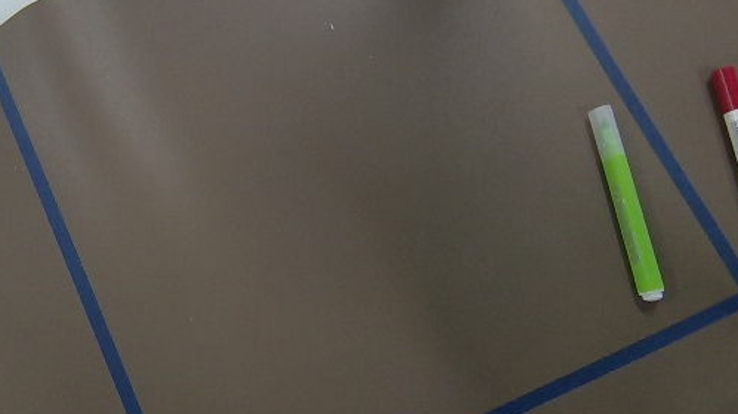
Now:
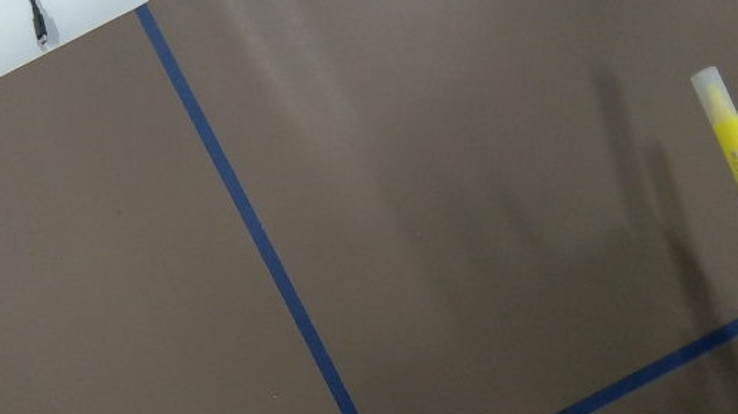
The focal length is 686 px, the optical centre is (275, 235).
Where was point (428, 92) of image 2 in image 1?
[259, 135]
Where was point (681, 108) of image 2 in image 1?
[510, 163]
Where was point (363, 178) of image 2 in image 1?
[187, 218]
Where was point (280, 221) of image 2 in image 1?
[100, 258]
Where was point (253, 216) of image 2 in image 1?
[74, 252]
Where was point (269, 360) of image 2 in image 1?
[77, 401]
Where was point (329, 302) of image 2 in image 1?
[142, 344]
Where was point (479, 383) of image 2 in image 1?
out of view
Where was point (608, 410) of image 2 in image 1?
out of view
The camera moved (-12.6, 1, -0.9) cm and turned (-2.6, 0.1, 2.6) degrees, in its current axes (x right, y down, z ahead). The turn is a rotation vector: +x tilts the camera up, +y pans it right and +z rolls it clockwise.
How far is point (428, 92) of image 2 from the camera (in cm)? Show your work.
In image 1: (259, 135)
Lens distortion: small
With the camera's turn undone = (259, 135) rotated by (2.6, -0.1, -2.6) degrees = (252, 104)
Shift in x = 252 - 428 = -176 px
Pixels from centre = 252 - 275 = -23 px
Depth = (focal length × move right - pixels from centre × move ahead) / shift = (686 × (-12.6) - (-23) × (-0.9)) / (-176) = (-8643.6 - 20.7) / (-176) = -8664.3 / (-176) = 49.2 cm
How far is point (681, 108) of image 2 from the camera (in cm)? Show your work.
In image 1: (510, 163)
Lens distortion: small
With the camera's turn undone = (510, 163) rotated by (2.6, -0.1, -2.6) degrees = (506, 121)
Shift in x = 506 - 681 = -175 px
Pixels from centre = 506 - 275 = 231 px
Depth = (focal length × move right - pixels from centre × move ahead) / shift = (686 × (-12.6) - 231 × (-0.9)) / (-175) = (-8643.6 - (-207.9)) / (-175) = -8435.7 / (-175) = 48.2 cm
